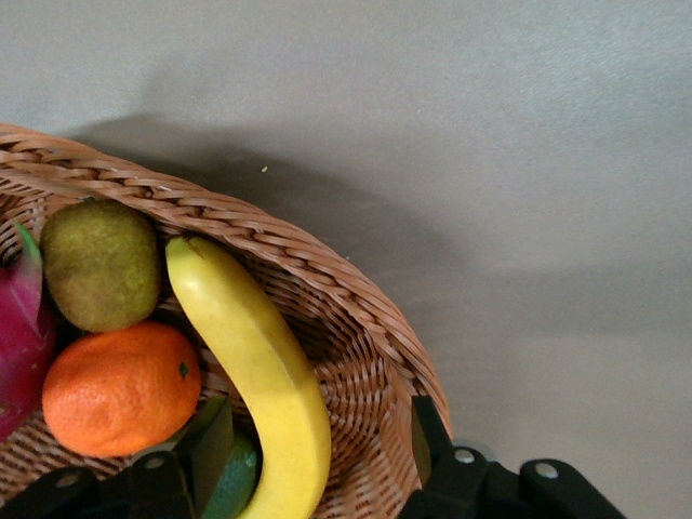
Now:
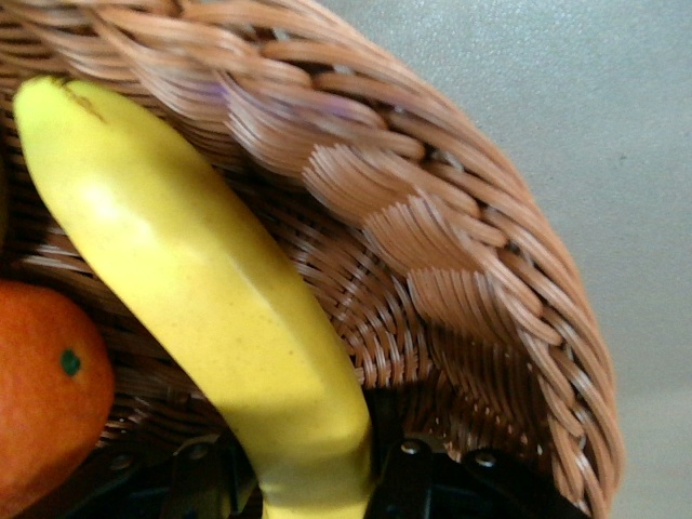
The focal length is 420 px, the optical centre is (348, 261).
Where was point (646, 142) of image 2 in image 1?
[522, 275]
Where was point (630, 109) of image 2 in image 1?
[514, 256]
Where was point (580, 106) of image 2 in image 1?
[485, 250]
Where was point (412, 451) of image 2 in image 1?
on the gripper
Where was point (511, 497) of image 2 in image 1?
on the gripper
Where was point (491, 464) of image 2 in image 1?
on the gripper
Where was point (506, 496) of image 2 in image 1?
on the gripper
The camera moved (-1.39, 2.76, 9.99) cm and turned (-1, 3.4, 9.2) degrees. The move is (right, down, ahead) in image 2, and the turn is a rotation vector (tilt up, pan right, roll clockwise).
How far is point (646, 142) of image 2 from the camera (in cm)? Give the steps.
Match in image 1: (522, 275)
Lens distortion: small
With the camera's turn undone = (522, 275) rotated by (1, -3.4, -9.2) degrees = (493, 242)
Disparity in x = 493 - 646 = -153 px
Pixels from centre = 493 - 348 = 145 px
Depth = (focal length · move right - pixels from centre · move ahead) / disparity = (420 · (-1.39) - 145 · 9.99) / (-153) = (-583.8 - 1448.55) / (-153) = -2032.35 / (-153) = 13.3 cm
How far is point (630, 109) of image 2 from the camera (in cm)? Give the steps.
Match in image 1: (514, 256)
Lens distortion: small
With the camera's turn undone = (514, 256) rotated by (1, -3.4, -9.2) degrees = (483, 225)
Disparity in x = 483 - 630 = -147 px
Pixels from centre = 483 - 348 = 135 px
Depth = (focal length · move right - pixels from centre · move ahead) / disparity = (420 · (-1.39) - 135 · 9.99) / (-147) = (-583.8 - 1348.65) / (-147) = -1932.45 / (-147) = 13.1 cm
